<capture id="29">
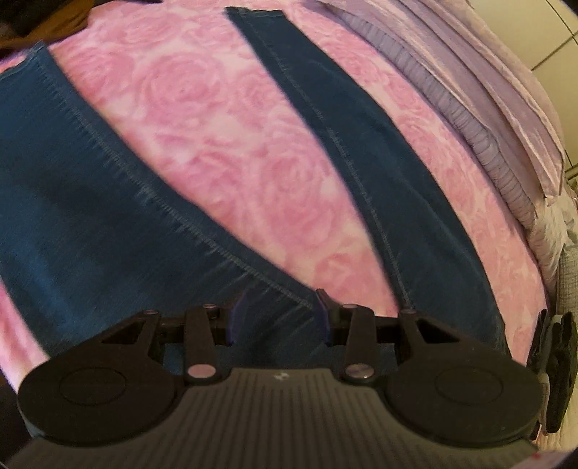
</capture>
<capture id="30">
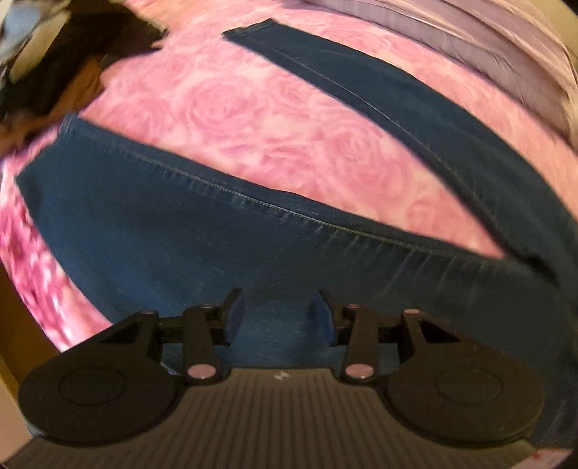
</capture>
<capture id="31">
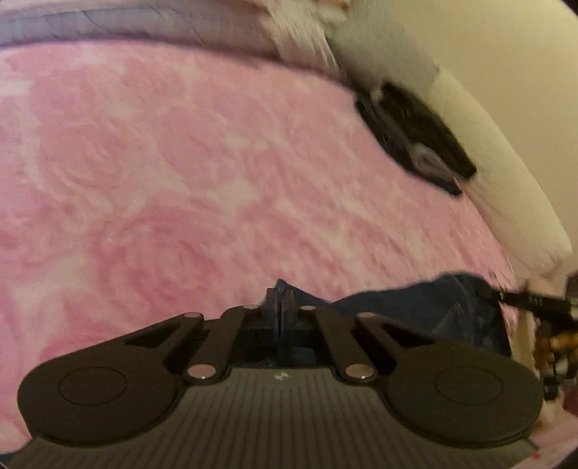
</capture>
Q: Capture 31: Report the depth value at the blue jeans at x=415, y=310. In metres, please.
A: approximately 0.20m
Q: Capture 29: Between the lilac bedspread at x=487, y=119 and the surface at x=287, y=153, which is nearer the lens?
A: the surface at x=287, y=153
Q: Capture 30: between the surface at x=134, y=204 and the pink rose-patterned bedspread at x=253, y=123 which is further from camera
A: the pink rose-patterned bedspread at x=253, y=123
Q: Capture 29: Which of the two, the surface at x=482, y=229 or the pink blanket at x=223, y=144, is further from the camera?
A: the surface at x=482, y=229
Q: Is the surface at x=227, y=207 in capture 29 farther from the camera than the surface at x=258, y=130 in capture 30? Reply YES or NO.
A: NO
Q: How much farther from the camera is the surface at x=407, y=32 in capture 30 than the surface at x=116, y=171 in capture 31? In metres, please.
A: 0.26m
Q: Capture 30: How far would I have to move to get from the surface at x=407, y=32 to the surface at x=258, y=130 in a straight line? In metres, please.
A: approximately 0.51m
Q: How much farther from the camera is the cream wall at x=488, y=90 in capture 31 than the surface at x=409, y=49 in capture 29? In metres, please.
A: 0.28m
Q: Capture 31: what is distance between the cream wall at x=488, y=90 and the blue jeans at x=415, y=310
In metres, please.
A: approximately 1.08m
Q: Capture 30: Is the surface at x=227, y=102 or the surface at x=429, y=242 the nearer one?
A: the surface at x=429, y=242
